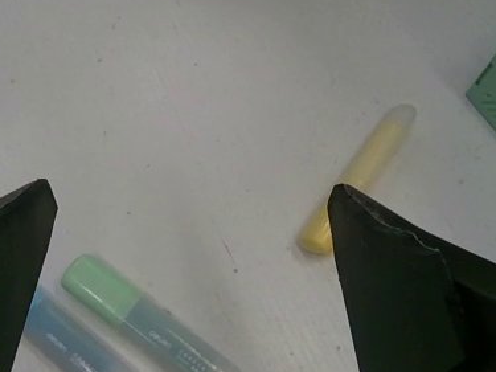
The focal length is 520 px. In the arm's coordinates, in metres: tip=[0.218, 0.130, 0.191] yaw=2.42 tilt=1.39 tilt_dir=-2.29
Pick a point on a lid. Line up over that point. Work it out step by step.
Lid: at (89, 277)
Where the gripper would land: (202, 312)
Offset right in the picture ≈ -0.067 m
Offset up in the picture ≈ 0.018 m
Picture right, in the arm's axes = (cos(yaw), sin(yaw)) = (cos(2.42), sin(2.42)) = (-0.751, 0.661)
Picture up, in the arm's axes = (-sin(yaw), cos(yaw)) = (-0.661, -0.751)
Move = offset right × picture right + offset up × picture up = -0.067 × (-0.751, 0.661) + 0.018 × (-0.661, -0.751) = (0.038, -0.058) m
Goal = tip + move = (0.218, 0.130) + (0.038, -0.058) = (0.256, 0.072) m
Distance to move = √(0.038² + (-0.058)²) = 0.069 m
Lined up already (within 0.02 m)? 0.069 ≥ 0.02, so no
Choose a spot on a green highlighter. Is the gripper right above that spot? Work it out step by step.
Green highlighter: at (187, 356)
Where the gripper would land: (202, 312)
Offset right in the picture ≈ -0.008 m
Offset up in the picture ≈ -0.024 m
Picture right, in the arm's axes = (cos(yaw), sin(yaw)) = (cos(2.42), sin(2.42)) = (-0.751, 0.661)
Picture up, in the arm's axes = (-sin(yaw), cos(yaw)) = (-0.661, -0.751)
Move = offset right × picture right + offset up × picture up = -0.008 × (-0.751, 0.661) + (-0.024) × (-0.661, -0.751) = (0.022, 0.013) m
Goal = tip + move = (0.218, 0.130) + (0.022, 0.013) = (0.240, 0.143) m
Distance to move = √(0.022² + 0.013²) = 0.026 m
Lined up (within 0.02 m)? 0.026 ≥ 0.02, so no
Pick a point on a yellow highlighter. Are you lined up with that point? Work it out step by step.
Yellow highlighter: at (392, 130)
Where the gripper would land: (202, 312)
Offset right in the picture ≈ 0.126 m
Offset up in the picture ≈ 0.116 m
Picture right, in the arm's axes = (cos(yaw), sin(yaw)) = (cos(2.42), sin(2.42)) = (-0.751, 0.661)
Picture up, in the arm's axes = (-sin(yaw), cos(yaw)) = (-0.661, -0.751)
Move = offset right × picture right + offset up × picture up = 0.126 × (-0.751, 0.661) + 0.116 × (-0.661, -0.751) = (-0.171, -0.004) m
Goal = tip + move = (0.218, 0.130) + (-0.171, -0.004) = (0.047, 0.126) m
Distance to move = √((-0.171)² + (-0.004)²) = 0.171 m
Lined up (within 0.02 m)? 0.171 ≥ 0.02, so no
